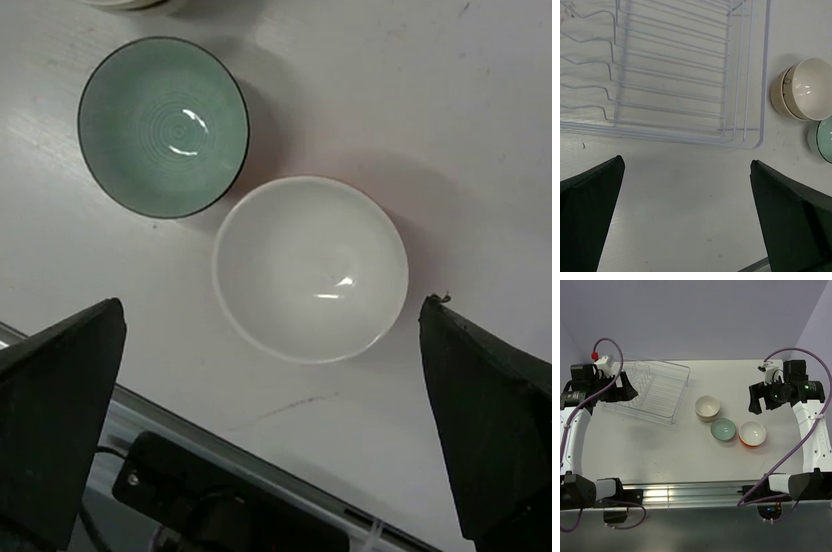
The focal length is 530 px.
Are the gripper fingertips closer than 10 cm to the teal bowl at 164,126? (yes/no) -> no
